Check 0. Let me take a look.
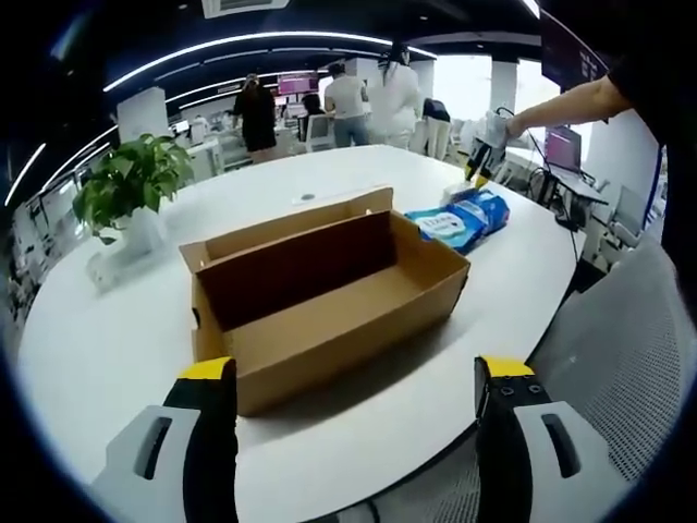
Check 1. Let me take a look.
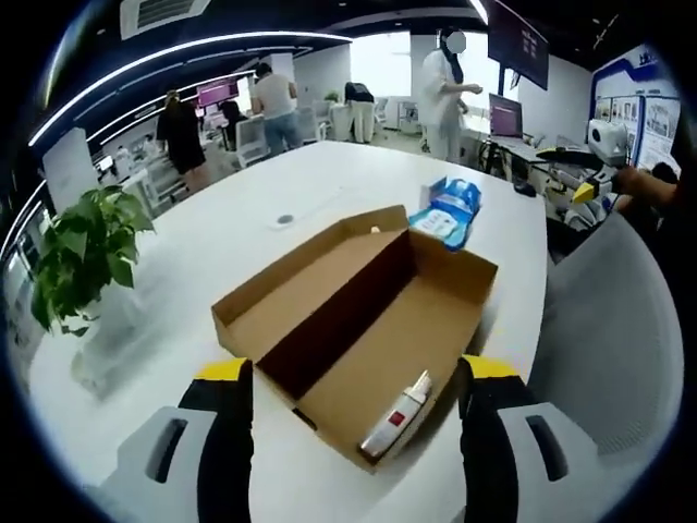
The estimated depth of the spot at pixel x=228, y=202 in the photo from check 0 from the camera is 0.62 m.
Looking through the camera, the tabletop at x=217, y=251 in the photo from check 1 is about 0.48 m away.
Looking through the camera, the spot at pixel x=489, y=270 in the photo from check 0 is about 0.36 m away.
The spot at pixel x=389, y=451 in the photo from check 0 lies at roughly 0.16 m from the camera.
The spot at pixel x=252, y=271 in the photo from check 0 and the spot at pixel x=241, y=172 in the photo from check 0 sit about 0.84 m from each other.
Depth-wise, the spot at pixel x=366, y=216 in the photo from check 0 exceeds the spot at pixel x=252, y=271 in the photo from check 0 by 0.06 m.
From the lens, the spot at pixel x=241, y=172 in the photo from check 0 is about 0.89 m away.
